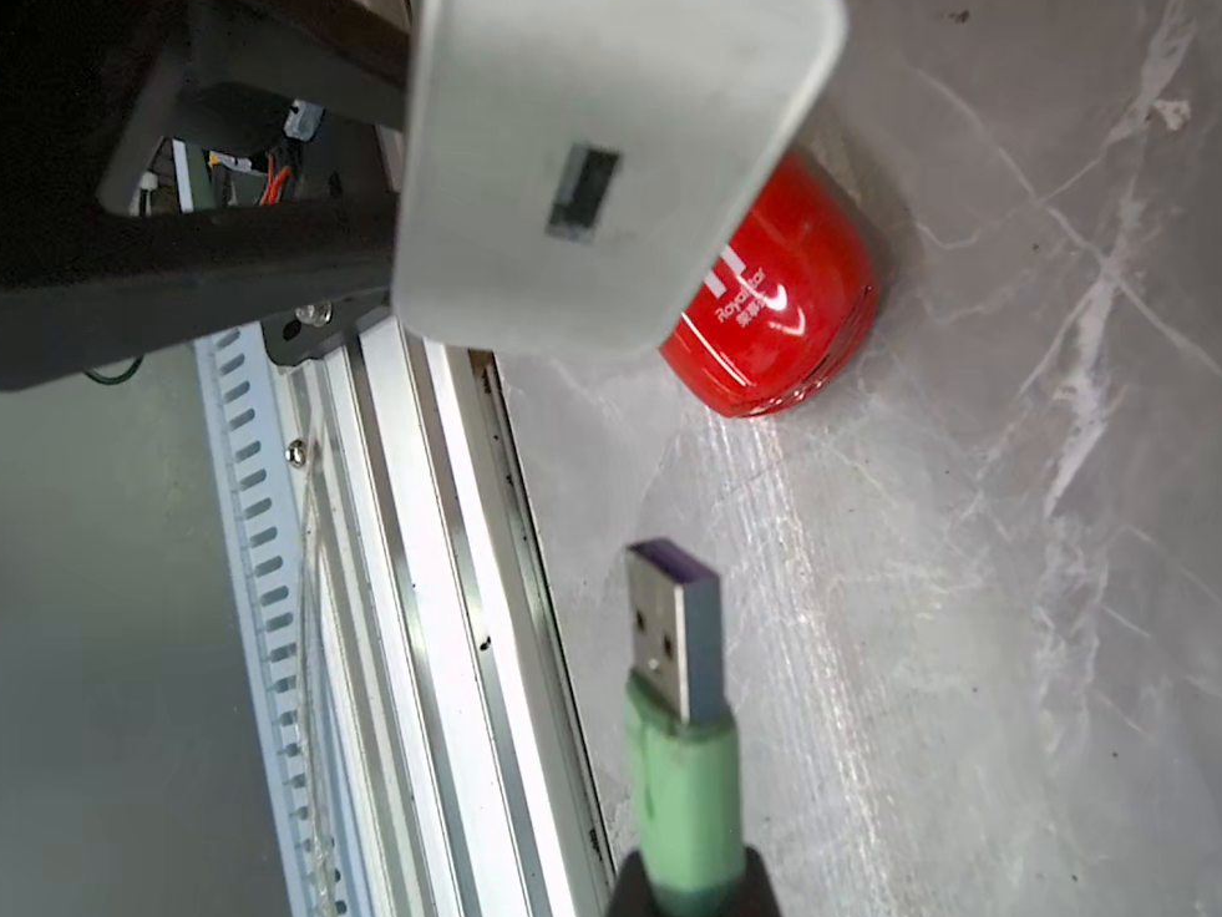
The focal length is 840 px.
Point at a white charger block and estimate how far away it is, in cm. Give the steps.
Pixel: (633, 1)
Edges: (417, 30), (830, 71)
Apparent size = √((830 - 417)² + (71 - 30)²) = 415 px
True size ≈ 3.2 cm
Distance = focal length × true size / apparent size = 840 × 3.2 / 415 = 6.5 cm
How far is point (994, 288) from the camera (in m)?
0.199
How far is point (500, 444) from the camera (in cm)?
27.6
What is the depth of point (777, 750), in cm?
22.3
